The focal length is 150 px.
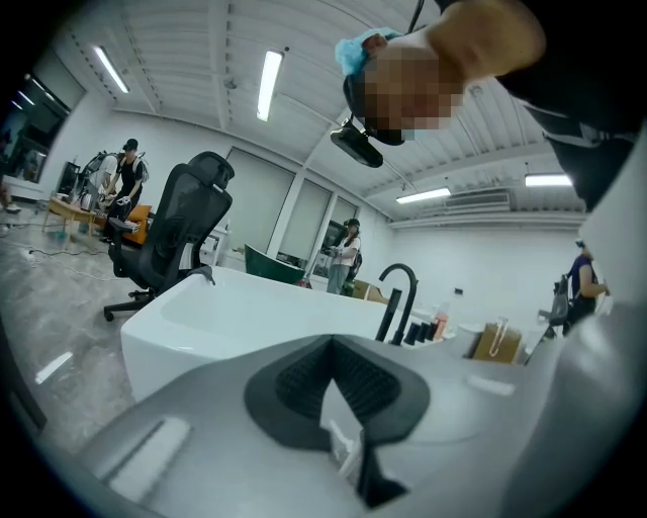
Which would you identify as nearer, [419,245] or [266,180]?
[266,180]

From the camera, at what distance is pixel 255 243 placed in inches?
119.71

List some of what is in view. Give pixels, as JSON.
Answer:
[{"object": "black office chair", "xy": [167, 237]}, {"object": "white bathtub", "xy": [202, 315]}]

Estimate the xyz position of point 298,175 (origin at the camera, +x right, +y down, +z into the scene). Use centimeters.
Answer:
(-64.5, -192.0, 319.0)

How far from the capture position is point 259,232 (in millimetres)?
3053

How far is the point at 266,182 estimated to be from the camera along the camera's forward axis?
9.777ft

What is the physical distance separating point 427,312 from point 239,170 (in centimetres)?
479.9

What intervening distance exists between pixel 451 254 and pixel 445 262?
22.9 cm

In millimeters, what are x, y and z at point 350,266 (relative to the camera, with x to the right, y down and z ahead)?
(330, 103, 2126)

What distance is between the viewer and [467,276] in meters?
2.447

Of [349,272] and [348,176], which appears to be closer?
[349,272]

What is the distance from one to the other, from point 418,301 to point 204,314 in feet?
12.973

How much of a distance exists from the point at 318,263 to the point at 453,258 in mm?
3174

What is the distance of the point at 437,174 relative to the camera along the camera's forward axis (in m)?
1.994

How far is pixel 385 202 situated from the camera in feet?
12.388

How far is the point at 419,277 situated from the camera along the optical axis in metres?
3.447

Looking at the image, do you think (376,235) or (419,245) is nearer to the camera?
(419,245)

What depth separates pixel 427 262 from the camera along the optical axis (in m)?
3.361
